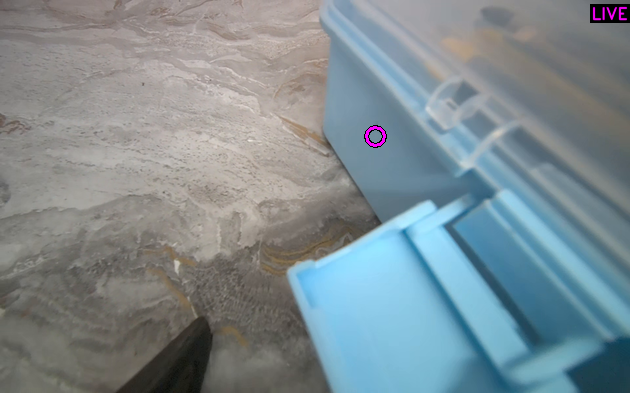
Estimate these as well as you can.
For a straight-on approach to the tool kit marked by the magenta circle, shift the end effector 0.03 m to the right and 0.07 m up.
